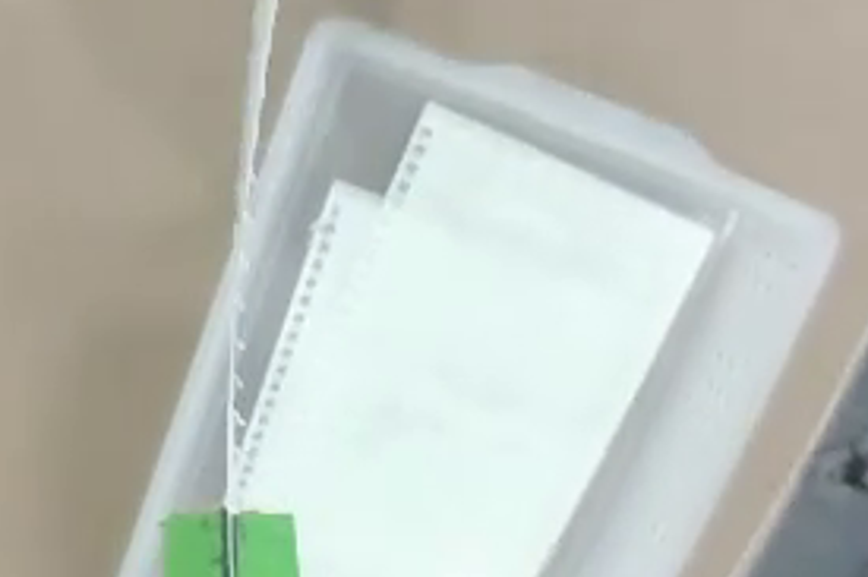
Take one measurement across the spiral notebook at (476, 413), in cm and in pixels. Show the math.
Actual size ≈ 15.8 cm
Edges: (283, 325), (599, 469)
Size in pixels = √((599 - 283)² + (469 - 325)²) = 347 px
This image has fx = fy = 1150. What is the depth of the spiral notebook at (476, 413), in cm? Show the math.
Distance = focal length · actual size / size in pixels = 1150 · 15.8 / 347 = 52.4 cm
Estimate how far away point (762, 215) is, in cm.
44.6
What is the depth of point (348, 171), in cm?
47.9
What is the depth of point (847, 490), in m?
1.47
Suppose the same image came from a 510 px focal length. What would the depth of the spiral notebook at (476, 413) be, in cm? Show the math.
Distance = focal length · actual size / size in pixels = 510 · 15.8 / 347 = 23.2 cm
